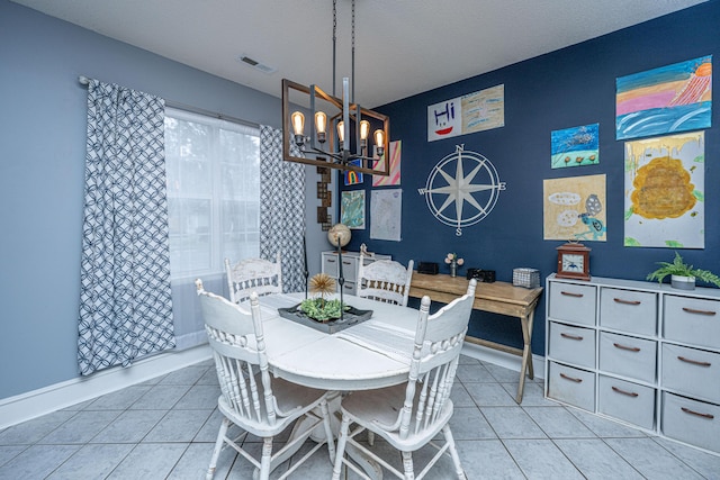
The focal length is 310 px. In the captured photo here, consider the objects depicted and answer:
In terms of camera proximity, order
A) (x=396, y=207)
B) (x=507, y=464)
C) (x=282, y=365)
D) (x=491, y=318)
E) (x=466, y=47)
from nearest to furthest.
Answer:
(x=282, y=365) < (x=507, y=464) < (x=466, y=47) < (x=491, y=318) < (x=396, y=207)

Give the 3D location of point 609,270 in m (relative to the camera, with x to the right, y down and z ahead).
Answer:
(1.89, 0.23, 2.32)

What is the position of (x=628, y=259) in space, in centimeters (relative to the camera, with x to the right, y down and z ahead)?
(197, 14, 224)

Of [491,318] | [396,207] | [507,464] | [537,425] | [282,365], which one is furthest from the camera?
[396,207]

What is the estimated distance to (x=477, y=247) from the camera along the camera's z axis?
2.97 metres

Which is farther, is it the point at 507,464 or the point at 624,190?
the point at 624,190

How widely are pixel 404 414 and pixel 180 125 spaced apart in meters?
2.92

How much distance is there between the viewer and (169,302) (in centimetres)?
262

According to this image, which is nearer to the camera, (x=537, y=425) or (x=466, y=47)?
(x=537, y=425)

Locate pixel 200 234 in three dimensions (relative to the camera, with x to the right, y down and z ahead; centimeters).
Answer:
(-151, -5, 289)

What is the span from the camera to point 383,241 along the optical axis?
12.3 feet

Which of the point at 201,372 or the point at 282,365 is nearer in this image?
the point at 282,365

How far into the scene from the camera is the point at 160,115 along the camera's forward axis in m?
2.55

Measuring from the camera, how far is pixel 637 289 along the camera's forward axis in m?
1.93

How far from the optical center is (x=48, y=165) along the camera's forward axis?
2.13m

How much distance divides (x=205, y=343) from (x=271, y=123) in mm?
2418

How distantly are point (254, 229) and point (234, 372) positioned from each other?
6.96ft

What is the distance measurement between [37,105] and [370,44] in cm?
240

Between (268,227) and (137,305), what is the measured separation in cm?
134

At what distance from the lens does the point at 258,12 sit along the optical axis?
6.82 feet

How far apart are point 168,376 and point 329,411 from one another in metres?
1.74

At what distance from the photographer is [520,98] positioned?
2.70 metres

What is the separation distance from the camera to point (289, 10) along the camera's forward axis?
205 cm
